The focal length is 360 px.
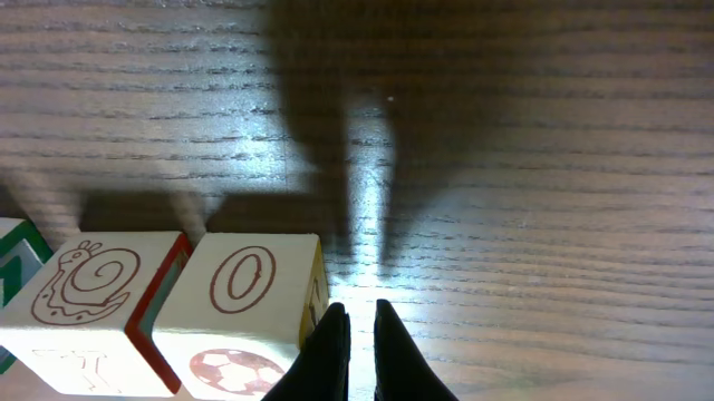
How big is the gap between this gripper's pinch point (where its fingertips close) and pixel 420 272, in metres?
0.02

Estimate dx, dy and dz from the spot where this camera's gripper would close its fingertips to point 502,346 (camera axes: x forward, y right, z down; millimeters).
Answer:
(23, 49, 14)

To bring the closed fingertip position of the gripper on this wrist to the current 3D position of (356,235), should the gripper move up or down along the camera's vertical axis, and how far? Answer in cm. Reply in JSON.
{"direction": "up", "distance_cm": 2.6}

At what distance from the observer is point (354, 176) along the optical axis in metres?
0.08

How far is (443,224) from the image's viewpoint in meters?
0.09

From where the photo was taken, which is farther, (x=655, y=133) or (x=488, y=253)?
(x=488, y=253)

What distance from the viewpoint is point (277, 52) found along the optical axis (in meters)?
0.07

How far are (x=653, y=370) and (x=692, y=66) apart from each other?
0.354ft

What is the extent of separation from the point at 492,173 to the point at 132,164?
8.0 cm

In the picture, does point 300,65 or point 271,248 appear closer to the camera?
point 300,65

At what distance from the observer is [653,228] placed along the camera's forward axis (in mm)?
84

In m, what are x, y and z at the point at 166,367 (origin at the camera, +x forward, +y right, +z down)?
(0.089, -0.046, 0.042)

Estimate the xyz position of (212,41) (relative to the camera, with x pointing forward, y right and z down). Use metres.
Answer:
(0.064, -0.025, -0.028)

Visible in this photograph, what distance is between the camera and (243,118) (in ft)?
0.24

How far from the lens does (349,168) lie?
79mm

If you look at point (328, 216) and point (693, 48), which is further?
point (328, 216)

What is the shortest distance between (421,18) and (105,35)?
5.6cm

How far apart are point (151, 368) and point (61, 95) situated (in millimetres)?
63

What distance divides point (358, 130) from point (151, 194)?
0.174 ft

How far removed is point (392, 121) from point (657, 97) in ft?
0.16

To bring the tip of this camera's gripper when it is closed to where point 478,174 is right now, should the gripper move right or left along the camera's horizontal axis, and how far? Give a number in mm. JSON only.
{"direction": "right", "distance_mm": 27}

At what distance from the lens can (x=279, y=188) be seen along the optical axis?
83 mm

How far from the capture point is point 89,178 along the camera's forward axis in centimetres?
8.5

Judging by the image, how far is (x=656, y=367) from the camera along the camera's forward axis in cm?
11.9

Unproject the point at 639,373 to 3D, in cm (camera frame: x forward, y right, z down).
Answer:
(12.2, 9.7, 6.0)
